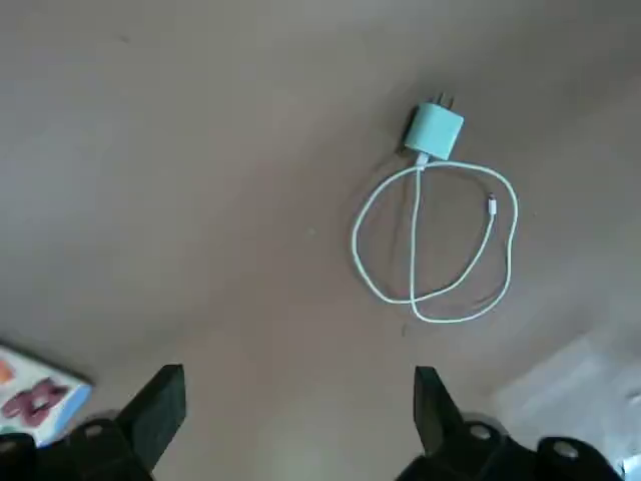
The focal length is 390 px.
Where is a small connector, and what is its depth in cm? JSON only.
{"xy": [435, 127], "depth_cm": 36.0}
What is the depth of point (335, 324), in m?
0.43
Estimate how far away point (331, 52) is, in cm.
34.1
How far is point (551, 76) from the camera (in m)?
0.40
